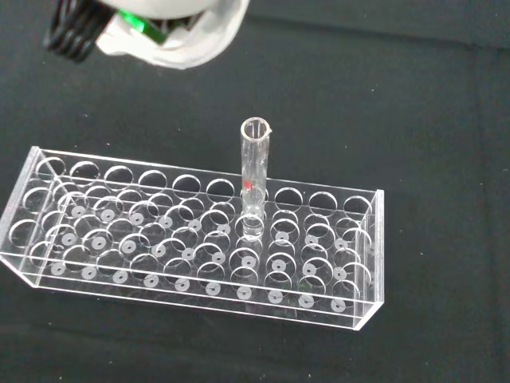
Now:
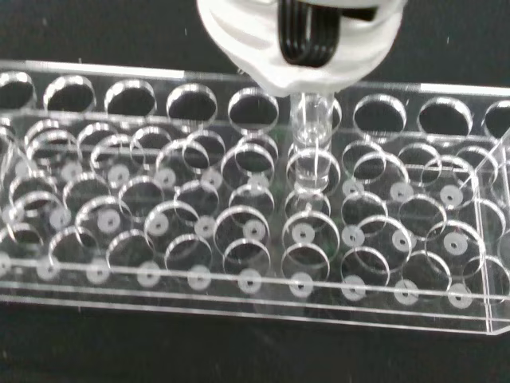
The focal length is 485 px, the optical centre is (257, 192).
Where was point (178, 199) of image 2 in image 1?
[174, 235]
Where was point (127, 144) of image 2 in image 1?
[146, 202]
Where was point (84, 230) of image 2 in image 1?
[114, 251]
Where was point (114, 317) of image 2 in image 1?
[128, 304]
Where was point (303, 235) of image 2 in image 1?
[248, 263]
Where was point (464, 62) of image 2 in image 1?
[359, 164]
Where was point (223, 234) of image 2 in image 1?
[199, 258]
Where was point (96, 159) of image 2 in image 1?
[124, 208]
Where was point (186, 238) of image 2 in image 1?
[176, 259]
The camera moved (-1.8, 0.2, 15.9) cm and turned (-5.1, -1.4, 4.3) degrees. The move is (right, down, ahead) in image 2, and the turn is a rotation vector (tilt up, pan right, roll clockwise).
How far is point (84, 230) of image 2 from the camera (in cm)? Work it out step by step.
Same point in image 1: (114, 251)
Lens distortion: small
Without the rotation = (114, 251) rotated by (5.1, 1.4, -4.3) degrees = (131, 217)
Shift in x = 131 - 84 = 47 px
Pixels from centre = 131 - 257 = -126 px
Depth = (focal length · move right - pixels from centre · move ahead) / shift = (485 · (-1.8) - (-126) · 15.9) / 47 = (-873 - (-2003.4)) / 47 = 1130.4 / 47 = 24.1 cm
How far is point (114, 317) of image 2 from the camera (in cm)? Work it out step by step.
Same point in image 1: (128, 304)
Lens distortion: small
Without the rotation = (128, 304) rotated by (5.1, 1.4, -4.3) degrees = (150, 267)
Shift in y = 267 - 317 = -50 px
Pixels from centre = 267 - 192 = 75 px
Depth = (focal length · move down - pixels from centre · move ahead) / shift = (485 · 0.2 - 75 · 15.9) / (-50) = (97 - 1192.5) / (-50) = -1095.5 / (-50) = 21.9 cm
